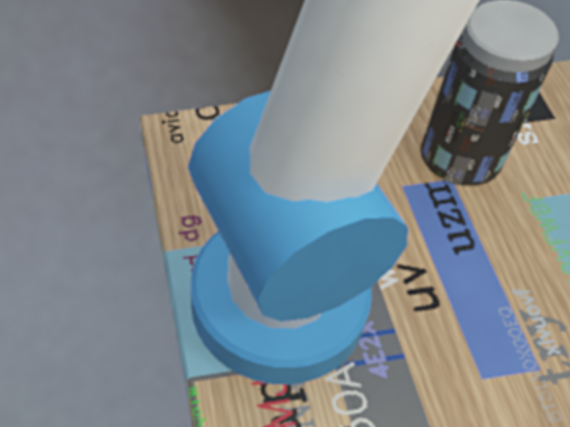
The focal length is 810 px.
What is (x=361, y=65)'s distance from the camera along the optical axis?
37.7 cm

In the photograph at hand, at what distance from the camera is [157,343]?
59.10 inches

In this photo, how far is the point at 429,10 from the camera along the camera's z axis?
1.164 feet

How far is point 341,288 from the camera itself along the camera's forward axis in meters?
0.494

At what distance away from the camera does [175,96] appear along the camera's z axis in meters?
1.877
